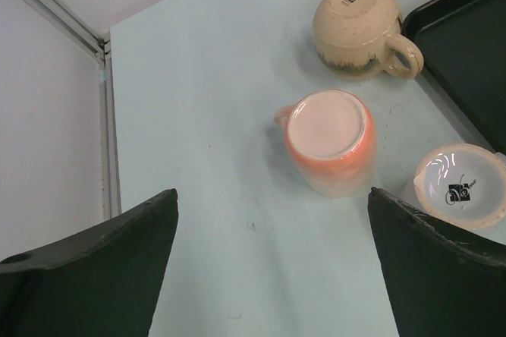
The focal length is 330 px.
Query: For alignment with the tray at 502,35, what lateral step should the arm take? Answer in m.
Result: About 0.263m to the right.
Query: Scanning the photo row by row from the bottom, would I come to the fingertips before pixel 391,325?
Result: No.
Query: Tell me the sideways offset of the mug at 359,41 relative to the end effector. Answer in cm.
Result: Approximately 8.9cm to the right.
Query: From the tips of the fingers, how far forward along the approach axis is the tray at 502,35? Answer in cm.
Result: Still 26.4cm.
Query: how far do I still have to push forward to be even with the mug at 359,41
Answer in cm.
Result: The mug at 359,41: 22.8cm.
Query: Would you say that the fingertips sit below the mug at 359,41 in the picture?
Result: Yes.
